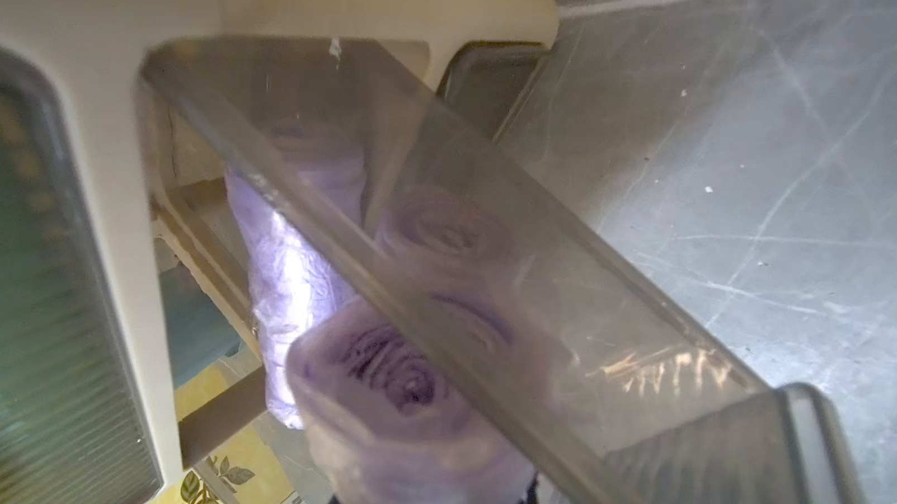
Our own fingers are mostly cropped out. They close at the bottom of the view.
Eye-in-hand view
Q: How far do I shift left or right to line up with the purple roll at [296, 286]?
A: 3.6 cm left.
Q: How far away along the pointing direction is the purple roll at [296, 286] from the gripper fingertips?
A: 3.7 cm.
